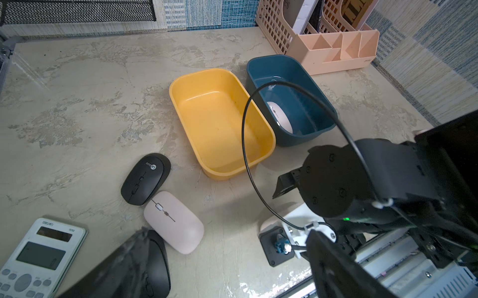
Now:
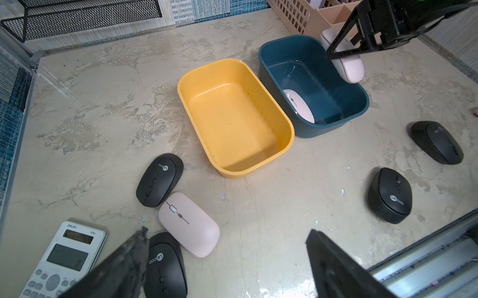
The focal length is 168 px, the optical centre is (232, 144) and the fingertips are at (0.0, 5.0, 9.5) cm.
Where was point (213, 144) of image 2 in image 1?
[202, 146]
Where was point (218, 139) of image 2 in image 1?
[206, 142]
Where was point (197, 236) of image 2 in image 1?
[182, 234]
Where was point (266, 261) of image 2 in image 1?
[246, 257]
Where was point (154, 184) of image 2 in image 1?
[140, 183]
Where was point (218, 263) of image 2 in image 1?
[201, 260]
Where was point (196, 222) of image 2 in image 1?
[181, 220]
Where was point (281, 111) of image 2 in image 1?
[265, 120]
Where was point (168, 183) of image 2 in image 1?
[155, 182]
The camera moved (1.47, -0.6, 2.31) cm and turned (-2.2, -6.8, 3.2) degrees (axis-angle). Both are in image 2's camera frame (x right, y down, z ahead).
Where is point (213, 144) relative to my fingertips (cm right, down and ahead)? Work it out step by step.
In image 1: (202, 146)
Lens distortion: small
Corrected for the turn = (202, 146) rotated by (2.2, 6.8, -3.2) degrees = (222, 141)
Parallax in x = 222 − 213 = 9 px, too small to triangulate
Depth ≈ 34.7 cm
Right of the camera ≈ -3.8 cm
Down from the camera ≈ -0.1 cm
From the fingertips = (right, down, depth) − fingertips = (-3.8, -0.1, 34.7) − (0.0, 5.0, 9.5) = (-3.8, -5.1, 25.2) cm
Would the fingertips close on that exact spot? no
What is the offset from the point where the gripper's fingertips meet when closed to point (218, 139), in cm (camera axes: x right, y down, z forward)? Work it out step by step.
In image 1: (206, 142)
Lens distortion: small
Corrected for the turn = (206, 142) rotated by (2.2, 6.8, -3.2) degrees = (226, 136)
Parallax in x = 226 − 218 = 8 px, too small to triangulate
Depth ≈ 35.3 cm
Right of the camera ≈ -2.8 cm
Down from the camera ≈ -1.1 cm
From the fingertips = (right, down, depth) − fingertips = (-2.8, -1.1, 35.3) − (0.0, 5.0, 9.5) = (-2.8, -6.1, 25.8) cm
Would the fingertips close on that exact spot? no
